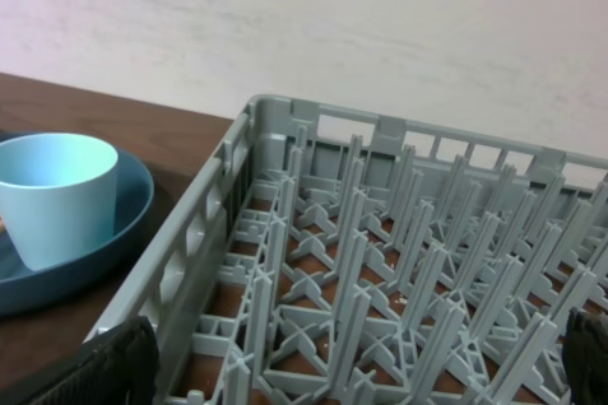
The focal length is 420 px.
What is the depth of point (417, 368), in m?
0.262
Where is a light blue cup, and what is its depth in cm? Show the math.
Location: (46, 171)
Endpoints: (35, 135), (89, 250)
Size in the image = √((89 − 35)² + (250 − 135)²) = 127 px
Physical size ≈ 8.9 cm
Depth = focal length × physical size / size in the image = 420 × 8.9 / 127 = 29.4 cm
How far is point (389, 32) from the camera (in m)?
0.535
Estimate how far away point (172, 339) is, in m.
0.231
